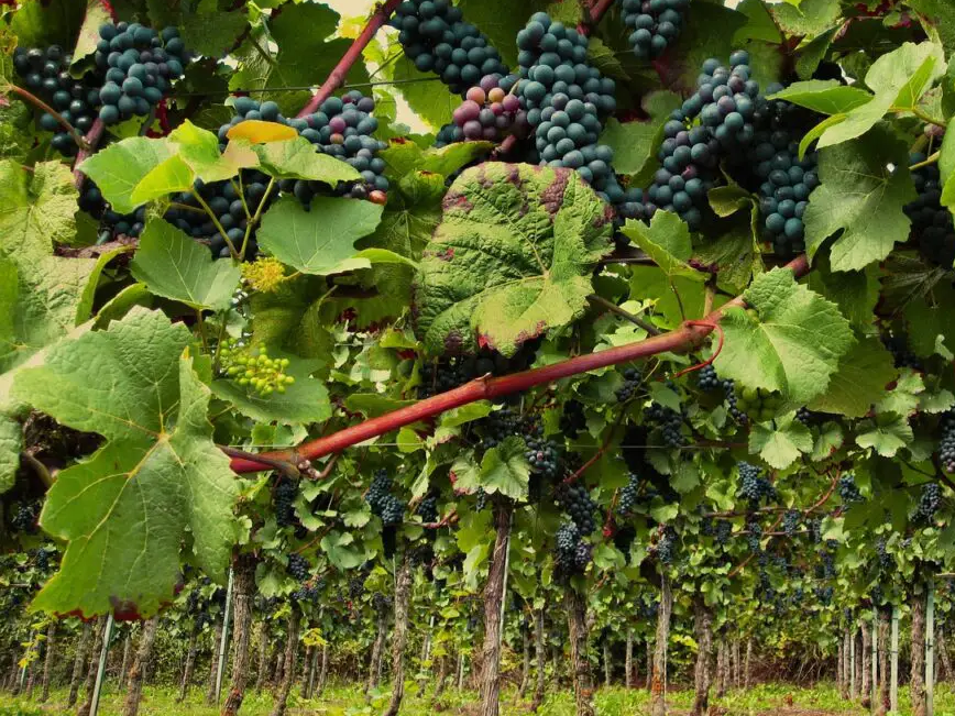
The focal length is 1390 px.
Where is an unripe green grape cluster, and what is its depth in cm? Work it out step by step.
Position in the image: (253, 368)
Endpoints: (219, 351), (291, 384)
Size in the image = √((291 − 219)² + (384 − 351)²) = 79 px
Physical size ≈ 4.9 cm
Depth = focal length × physical size ÷ size in the image = 1390 × 4.9 ÷ 79 = 86.2 cm
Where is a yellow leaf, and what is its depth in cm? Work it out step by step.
Position in the image: (262, 132)
Endpoints: (228, 131), (296, 133)
Size in the image = √((296 − 228)² + (133 − 131)²) = 68 px
Physical size ≈ 4.0 cm
Depth = focal length × physical size ÷ size in the image = 1390 × 4.0 ÷ 68 = 81.8 cm
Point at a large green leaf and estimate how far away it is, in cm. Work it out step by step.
Position in the image: (131, 467)
Endpoints: (127, 316), (140, 612)
Size in the image = √((140 − 127)² + (612 − 316)²) = 296 px
Physical size ≈ 16.1 cm
Depth = focal length × physical size ÷ size in the image = 1390 × 16.1 ÷ 296 = 75.6 cm
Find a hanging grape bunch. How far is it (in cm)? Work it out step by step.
Position in the image: (572, 109)
Endpoints: (529, 19), (622, 219)
Size in the image = √((622 − 529)² + (219 − 19)²) = 221 px
Physical size ≈ 14.1 cm
Depth = focal length × physical size ÷ size in the image = 1390 × 14.1 ÷ 221 = 88.7 cm
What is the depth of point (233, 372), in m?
0.851
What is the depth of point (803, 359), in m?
0.824
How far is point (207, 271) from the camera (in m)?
0.862
